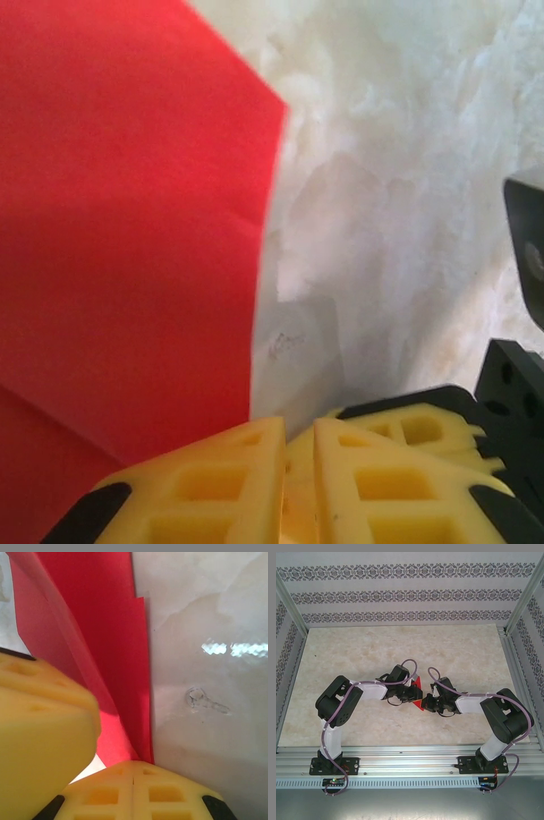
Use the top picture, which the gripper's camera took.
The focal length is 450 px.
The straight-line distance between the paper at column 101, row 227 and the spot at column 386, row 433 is 3.1 inches.
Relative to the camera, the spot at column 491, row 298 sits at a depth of 9.6 inches.
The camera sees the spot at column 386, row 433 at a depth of 4.2 inches.
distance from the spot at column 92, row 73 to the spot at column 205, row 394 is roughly 2.7 inches
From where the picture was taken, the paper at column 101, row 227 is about 3.1 inches away.
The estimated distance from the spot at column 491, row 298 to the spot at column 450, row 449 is 6.9 inches.
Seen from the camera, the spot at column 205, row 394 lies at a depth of 4.0 inches.
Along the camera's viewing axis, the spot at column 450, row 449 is 3.7 inches out.
